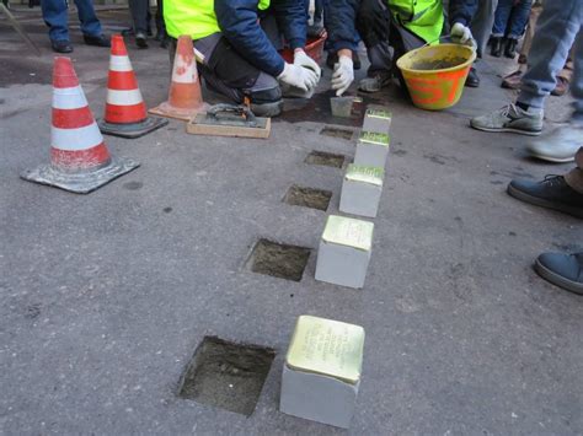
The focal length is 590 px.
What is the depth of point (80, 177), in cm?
142.9
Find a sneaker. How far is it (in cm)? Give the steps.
Location: (511, 120)
Endpoints: (470, 122), (541, 120)
Span in pixels = sqrt((541 - 470)**2 + (122 - 120)**2) = 71 px
Real span ~ 24.7 cm
Depth = focal length * real span / span in pixels = 590 * 24.7 / 71 = 205.3 cm
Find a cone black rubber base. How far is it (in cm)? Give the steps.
Location: (80, 178)
Endpoints: (21, 177), (139, 165)
Span in pixels = sqrt((139 - 21)**2 + (177 - 165)**2) = 119 px
Real span ~ 28.5 cm
Depth = focal length * real span / span in pixels = 590 * 28.5 / 119 = 141.3 cm
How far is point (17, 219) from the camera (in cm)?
129.2
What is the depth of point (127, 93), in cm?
169.1
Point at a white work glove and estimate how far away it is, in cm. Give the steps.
Location: (342, 75)
Endpoints: (337, 96), (347, 57)
Span in pixels = sqrt((347 - 337)**2 + (96 - 57)**2) = 40 px
Real span ~ 14.4 cm
Depth = focal length * real span / span in pixels = 590 * 14.4 / 40 = 212.4 cm
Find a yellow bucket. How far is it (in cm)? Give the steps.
Location: (437, 74)
Endpoints: (408, 91), (474, 52)
Span in pixels = sqrt((474 - 408)**2 + (91 - 52)**2) = 77 px
Real span ~ 28.2 cm
Depth = focal length * real span / span in pixels = 590 * 28.2 / 77 = 216.1 cm
